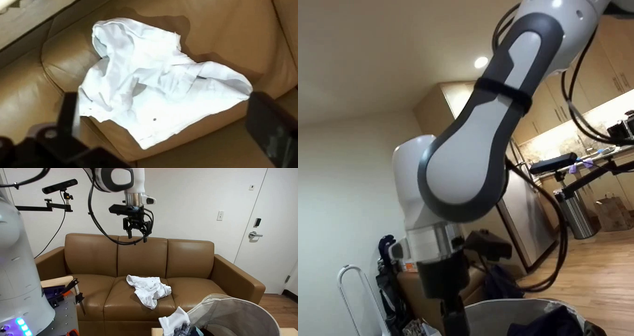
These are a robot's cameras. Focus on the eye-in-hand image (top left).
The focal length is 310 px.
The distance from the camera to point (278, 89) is 0.938 metres.
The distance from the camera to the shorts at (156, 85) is 0.801 metres.
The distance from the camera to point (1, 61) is 0.997 metres.
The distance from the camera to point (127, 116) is 0.875 metres.
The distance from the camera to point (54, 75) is 0.816 metres.
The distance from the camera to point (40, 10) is 1.164 metres.
